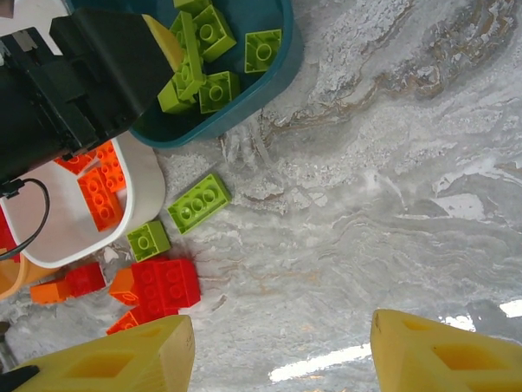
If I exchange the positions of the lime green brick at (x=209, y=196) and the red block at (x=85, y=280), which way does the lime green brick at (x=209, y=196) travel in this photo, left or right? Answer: left
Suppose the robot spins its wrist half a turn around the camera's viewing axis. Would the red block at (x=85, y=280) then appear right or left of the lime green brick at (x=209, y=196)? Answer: right
